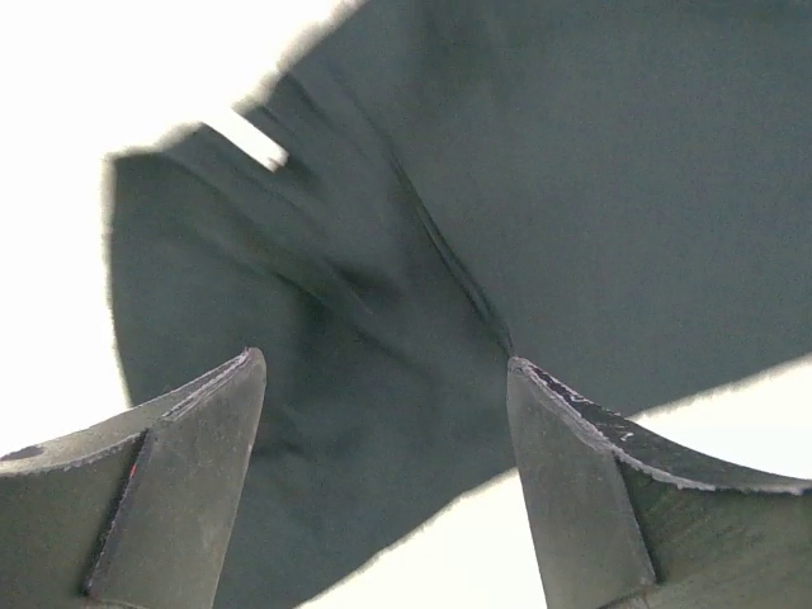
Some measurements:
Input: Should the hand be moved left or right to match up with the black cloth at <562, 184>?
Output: right
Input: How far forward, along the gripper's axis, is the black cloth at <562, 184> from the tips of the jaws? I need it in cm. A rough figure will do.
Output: 20 centimeters
